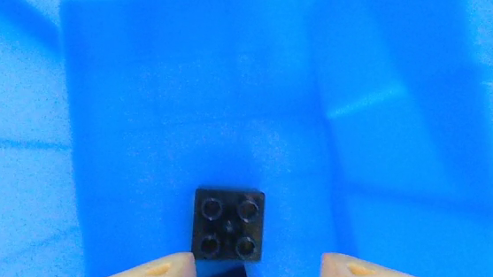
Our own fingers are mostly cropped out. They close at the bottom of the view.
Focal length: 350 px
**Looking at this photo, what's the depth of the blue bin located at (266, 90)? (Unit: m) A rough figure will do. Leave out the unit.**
0.18

